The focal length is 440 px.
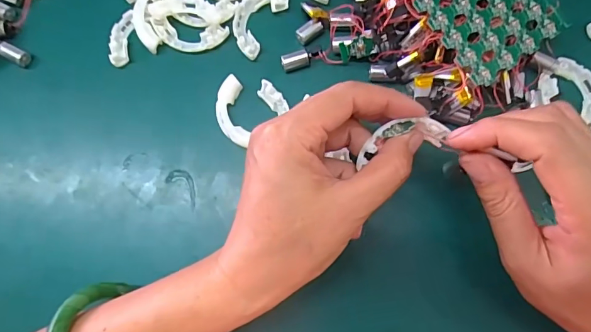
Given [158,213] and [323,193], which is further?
[158,213]

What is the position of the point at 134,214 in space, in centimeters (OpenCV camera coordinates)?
(-11.2, 3.4, 30.5)

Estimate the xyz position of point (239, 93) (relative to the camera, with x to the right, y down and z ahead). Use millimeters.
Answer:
(-41, -53, 319)

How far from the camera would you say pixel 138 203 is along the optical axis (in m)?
0.31

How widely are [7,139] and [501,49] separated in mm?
348

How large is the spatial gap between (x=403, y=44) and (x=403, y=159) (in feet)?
0.37

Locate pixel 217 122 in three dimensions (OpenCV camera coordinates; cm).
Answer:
(-5.6, -3.1, 31.4)

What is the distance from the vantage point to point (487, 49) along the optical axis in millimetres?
284

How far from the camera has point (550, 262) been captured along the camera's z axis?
217 mm

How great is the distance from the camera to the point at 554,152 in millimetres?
193

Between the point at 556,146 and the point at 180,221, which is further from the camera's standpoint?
the point at 180,221

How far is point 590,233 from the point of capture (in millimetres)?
193

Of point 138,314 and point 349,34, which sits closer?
point 138,314

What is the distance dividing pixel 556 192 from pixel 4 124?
353 mm

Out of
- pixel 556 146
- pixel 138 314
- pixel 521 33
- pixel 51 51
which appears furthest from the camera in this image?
pixel 51 51

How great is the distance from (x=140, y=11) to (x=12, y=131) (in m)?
0.13

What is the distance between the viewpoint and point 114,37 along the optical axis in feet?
1.06

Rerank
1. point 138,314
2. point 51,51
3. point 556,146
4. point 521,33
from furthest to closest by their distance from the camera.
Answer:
point 51,51 > point 521,33 > point 138,314 > point 556,146

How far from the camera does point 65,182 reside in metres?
0.31

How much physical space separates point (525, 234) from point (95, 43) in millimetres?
316

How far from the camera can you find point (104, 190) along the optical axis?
1.014 feet

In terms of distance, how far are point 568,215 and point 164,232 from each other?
0.24 meters

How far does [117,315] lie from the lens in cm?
23.9
